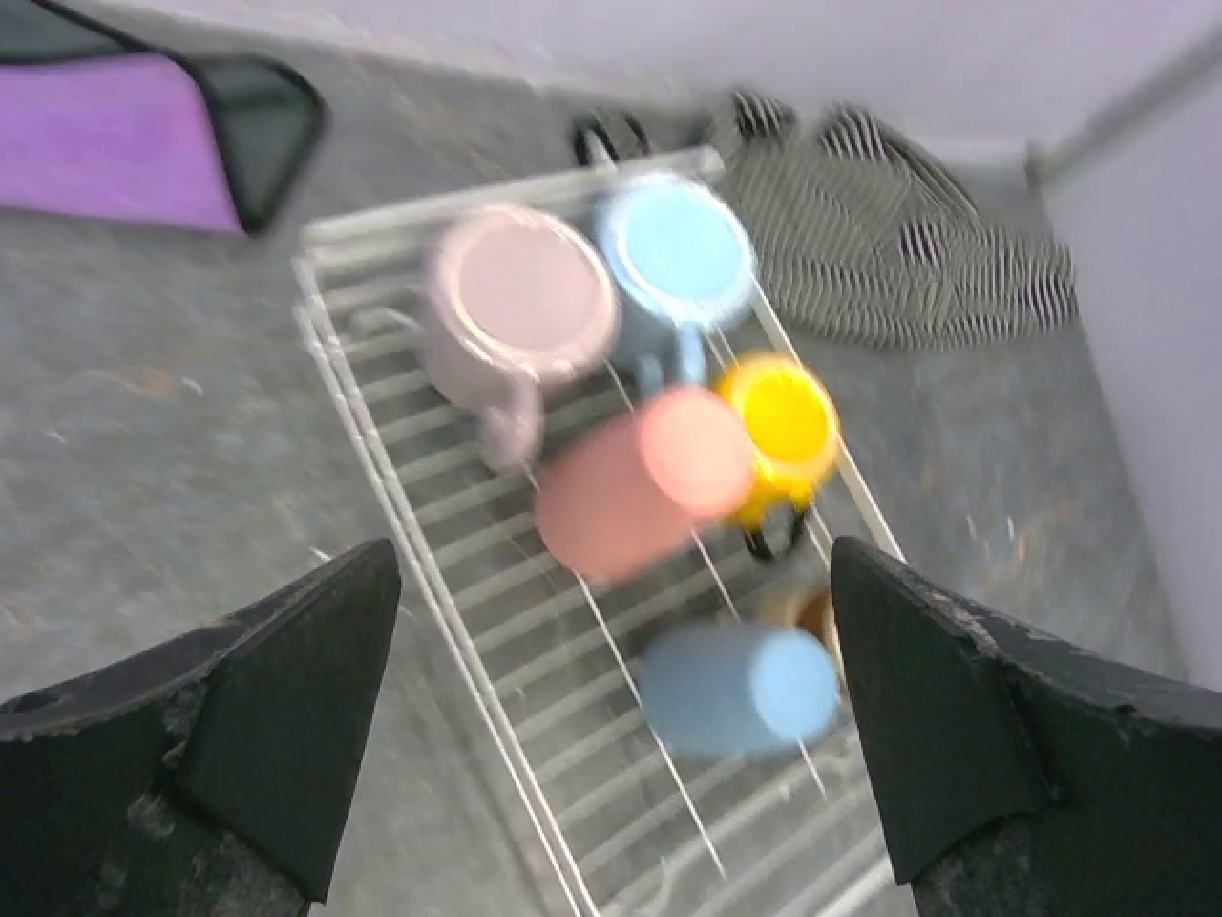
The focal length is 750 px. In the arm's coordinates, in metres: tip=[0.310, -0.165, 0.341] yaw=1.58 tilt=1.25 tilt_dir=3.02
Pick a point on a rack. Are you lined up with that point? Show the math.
Rack: at (642, 831)
Where the gripper would land if it went straight down: (409, 668)
Gap right in the image ≈ 0.148 m
Gap up in the image ≈ -0.094 m
Image right, in the arm's axes = (cos(yaw), sin(yaw)) = (cos(1.58), sin(1.58)) = (-0.009, 1.000)
Image up, in the arm's axes = (-sin(yaw), cos(yaw)) = (-1.000, -0.009)
Move = gap right × image right + gap up × image up = 0.148 × (-0.009, 1.000) + (-0.094) × (-1.000, -0.009) = (0.093, 0.149) m
New position = tip + move = (0.310, -0.165) + (0.093, 0.149) = (0.403, -0.016) m
Distance to move = √(0.093² + 0.149²) = 0.176 m
Lined up (within 0.02 m)? 0.176 ≥ 0.02, so no
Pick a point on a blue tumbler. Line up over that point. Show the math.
Blue tumbler: at (745, 686)
Where the gripper would land if it went straight down: (409, 668)
Gap right in the image ≈ 0.139 m
Gap up in the image ≈ -0.015 m
Image right, in the arm's axes = (cos(yaw), sin(yaw)) = (cos(1.58), sin(1.58)) = (-0.009, 1.000)
Image up, in the arm's axes = (-sin(yaw), cos(yaw)) = (-1.000, -0.009)
Move = gap right × image right + gap up × image up = 0.139 × (-0.009, 1.000) + (-0.015) × (-1.000, -0.009) = (0.014, 0.139) m
New position = tip + move = (0.310, -0.165) + (0.014, 0.139) = (0.324, -0.026) m
Distance to move = √(0.014² + 0.139²) = 0.140 m
Lined up before the move (within 0.02 m)? 0.140 ≥ 0.02, so no
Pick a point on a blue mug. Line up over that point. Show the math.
Blue mug: at (676, 249)
Where the gripper would land if it went straight down: (409, 668)
Gap right in the image ≈ 0.114 m
Gap up in the image ≈ 0.228 m
Image right, in the arm's axes = (cos(yaw), sin(yaw)) = (cos(1.58), sin(1.58)) = (-0.009, 1.000)
Image up, in the arm's axes = (-sin(yaw), cos(yaw)) = (-1.000, -0.009)
Move = gap right × image right + gap up × image up = 0.114 × (-0.009, 1.000) + 0.228 × (-1.000, -0.009) = (-0.229, 0.112) m
New position = tip + move = (0.310, -0.165) + (-0.229, 0.112) = (0.081, -0.053) m
Distance to move = √((-0.229)² + 0.112²) = 0.255 m
Lined up before the move (within 0.02 m)? 0.255 ≥ 0.02, so no
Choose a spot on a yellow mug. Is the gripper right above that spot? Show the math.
Yellow mug: at (787, 409)
Where the gripper would land if it went straight down: (409, 668)
Gap right in the image ≈ 0.183 m
Gap up in the image ≈ 0.138 m
Image right, in the arm's axes = (cos(yaw), sin(yaw)) = (cos(1.58), sin(1.58)) = (-0.009, 1.000)
Image up, in the arm's axes = (-sin(yaw), cos(yaw)) = (-1.000, -0.009)
Move = gap right × image right + gap up × image up = 0.183 × (-0.009, 1.000) + 0.138 × (-1.000, -0.009) = (-0.140, 0.182) m
New position = tip + move = (0.310, -0.165) + (-0.140, 0.182) = (0.170, 0.017) m
Distance to move = √((-0.140)² + 0.182²) = 0.230 m
Lined up (within 0.02 m)? 0.230 ≥ 0.02, so no
